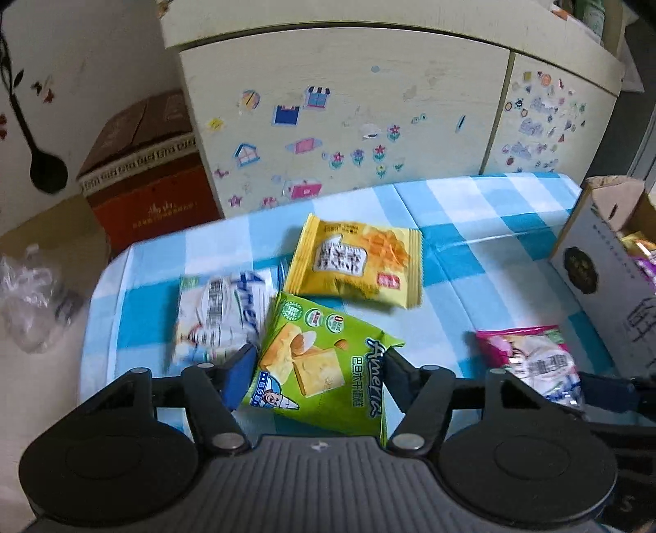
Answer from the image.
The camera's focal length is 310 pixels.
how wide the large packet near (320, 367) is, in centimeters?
Approximately 5.8 centimeters.
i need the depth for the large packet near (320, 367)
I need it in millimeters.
Approximately 137 millimeters.
